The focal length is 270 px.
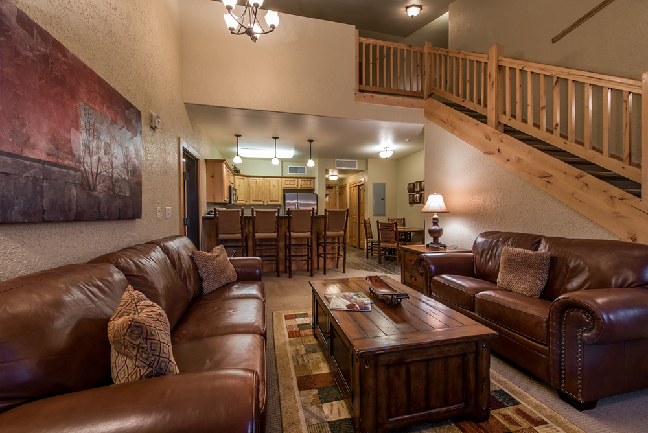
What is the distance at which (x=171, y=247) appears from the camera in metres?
2.15

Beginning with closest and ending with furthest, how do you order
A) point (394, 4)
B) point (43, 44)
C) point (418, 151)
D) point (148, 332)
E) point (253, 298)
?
point (148, 332)
point (43, 44)
point (253, 298)
point (394, 4)
point (418, 151)

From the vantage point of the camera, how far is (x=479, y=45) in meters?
4.44

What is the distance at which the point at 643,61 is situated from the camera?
252cm

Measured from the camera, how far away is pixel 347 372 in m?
1.52

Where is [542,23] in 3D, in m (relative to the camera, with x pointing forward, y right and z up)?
(3.48, 2.78, 2.46)

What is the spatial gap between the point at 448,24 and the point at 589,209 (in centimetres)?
471

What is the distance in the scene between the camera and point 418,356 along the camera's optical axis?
1.34 meters

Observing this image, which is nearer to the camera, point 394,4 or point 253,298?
point 253,298

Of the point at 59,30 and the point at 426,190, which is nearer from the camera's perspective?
the point at 59,30

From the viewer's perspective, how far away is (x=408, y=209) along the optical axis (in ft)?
23.5

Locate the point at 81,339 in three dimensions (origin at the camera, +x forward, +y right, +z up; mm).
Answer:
(898, -797, -405)

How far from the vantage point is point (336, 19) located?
19.1ft

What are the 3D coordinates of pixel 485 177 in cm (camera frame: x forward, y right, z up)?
(342, 201, 48)

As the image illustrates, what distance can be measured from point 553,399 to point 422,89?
447cm

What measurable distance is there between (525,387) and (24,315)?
2447 millimetres

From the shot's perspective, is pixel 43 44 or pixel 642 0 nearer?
pixel 43 44

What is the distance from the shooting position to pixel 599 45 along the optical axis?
287cm

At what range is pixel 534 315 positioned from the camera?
5.74ft

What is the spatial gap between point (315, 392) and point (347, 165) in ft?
21.0

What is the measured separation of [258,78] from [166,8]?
1236 mm

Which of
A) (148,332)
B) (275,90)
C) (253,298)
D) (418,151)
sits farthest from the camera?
(418,151)

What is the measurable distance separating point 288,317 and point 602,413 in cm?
232
